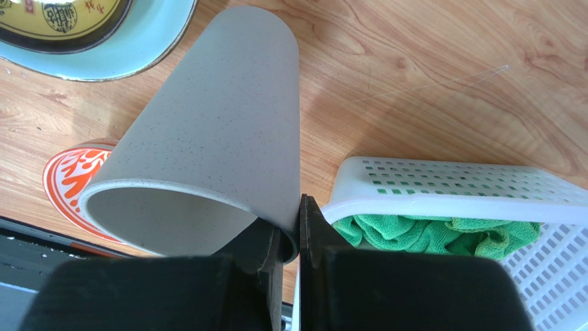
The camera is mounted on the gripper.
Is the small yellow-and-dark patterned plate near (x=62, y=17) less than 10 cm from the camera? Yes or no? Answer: No.
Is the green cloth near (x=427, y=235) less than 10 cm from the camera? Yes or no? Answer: No.
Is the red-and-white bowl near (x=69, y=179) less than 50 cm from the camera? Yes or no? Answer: Yes.
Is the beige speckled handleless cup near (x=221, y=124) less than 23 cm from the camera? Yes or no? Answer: Yes.
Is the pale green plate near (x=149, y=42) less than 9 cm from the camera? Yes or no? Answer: No.
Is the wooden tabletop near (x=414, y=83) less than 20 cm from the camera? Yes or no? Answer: No.
